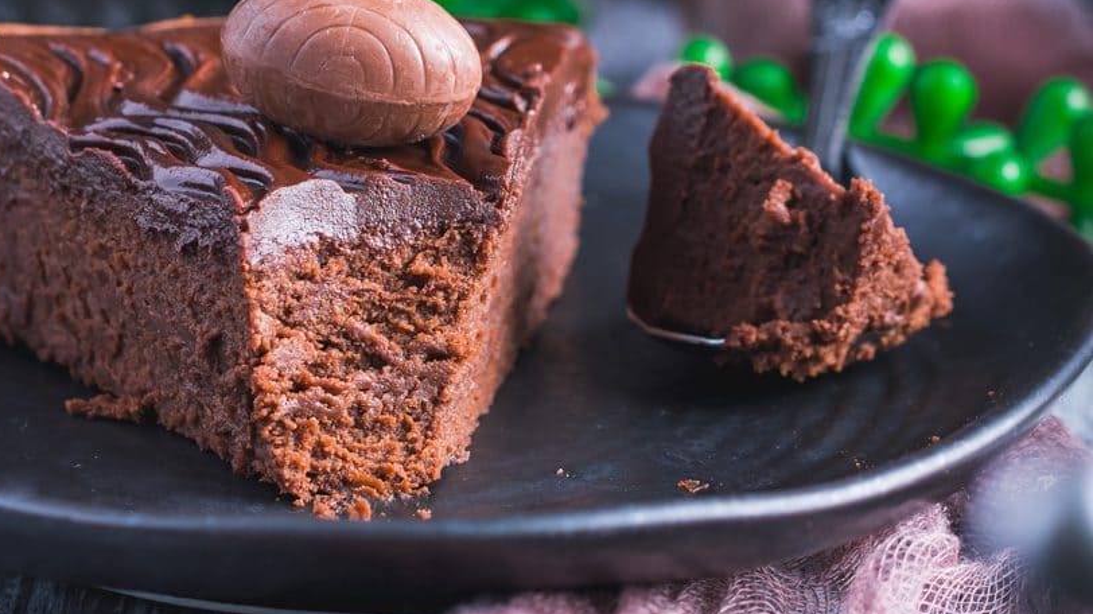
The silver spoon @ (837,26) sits 46.7 cm from the camera.
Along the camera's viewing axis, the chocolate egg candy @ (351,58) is 38.0 cm out.
